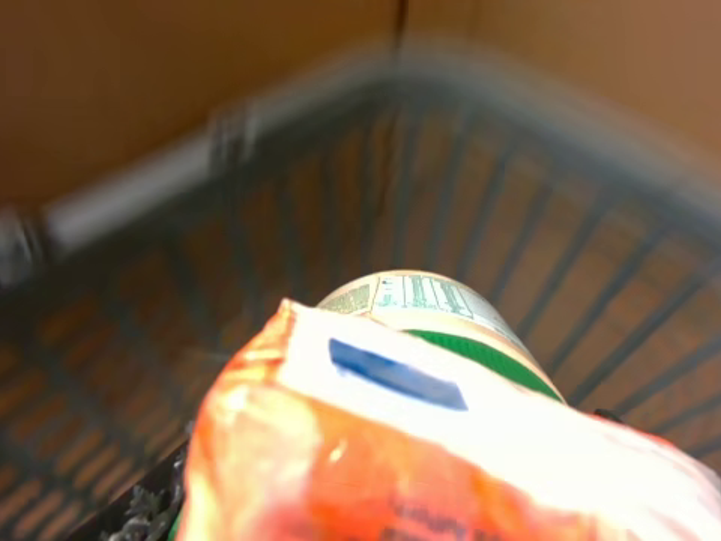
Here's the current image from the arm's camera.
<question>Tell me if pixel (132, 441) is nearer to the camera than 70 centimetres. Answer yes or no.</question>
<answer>yes</answer>
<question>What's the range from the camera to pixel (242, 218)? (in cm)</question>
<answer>The camera is 28 centimetres from pixel (242, 218).</answer>
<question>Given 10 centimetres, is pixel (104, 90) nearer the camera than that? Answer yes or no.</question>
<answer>no</answer>
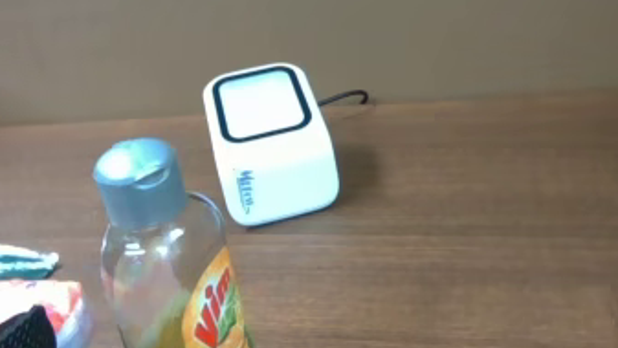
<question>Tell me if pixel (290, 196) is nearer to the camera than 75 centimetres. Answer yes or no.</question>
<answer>yes</answer>
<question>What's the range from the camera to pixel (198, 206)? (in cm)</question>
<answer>The camera is 25 centimetres from pixel (198, 206).</answer>
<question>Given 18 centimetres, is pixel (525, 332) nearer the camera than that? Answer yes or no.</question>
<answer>no</answer>
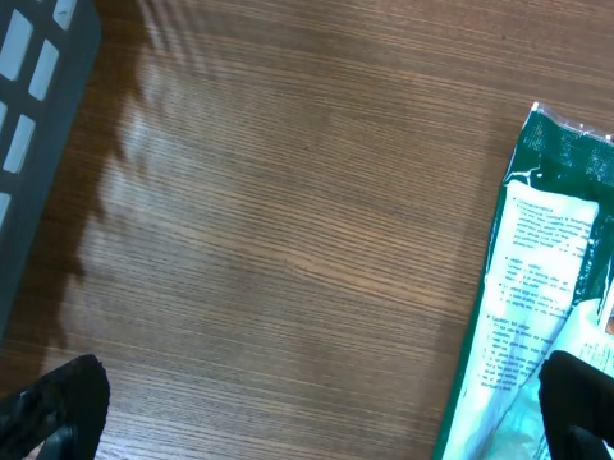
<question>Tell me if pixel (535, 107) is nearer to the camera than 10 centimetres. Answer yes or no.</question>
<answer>no</answer>
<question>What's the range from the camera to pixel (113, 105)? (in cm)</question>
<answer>The camera is 25 centimetres from pixel (113, 105).</answer>
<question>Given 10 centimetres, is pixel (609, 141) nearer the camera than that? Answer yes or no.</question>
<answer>no</answer>
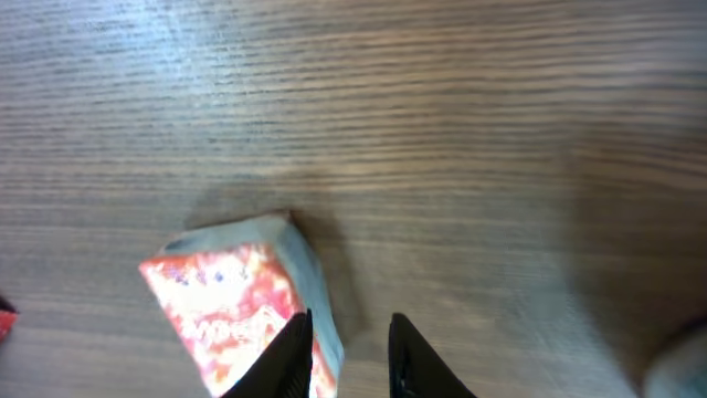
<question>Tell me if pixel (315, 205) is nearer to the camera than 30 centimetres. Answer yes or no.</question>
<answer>yes</answer>
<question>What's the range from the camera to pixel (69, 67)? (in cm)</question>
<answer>The camera is 13 centimetres from pixel (69, 67).</answer>
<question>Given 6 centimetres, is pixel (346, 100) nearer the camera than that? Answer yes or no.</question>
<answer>no</answer>
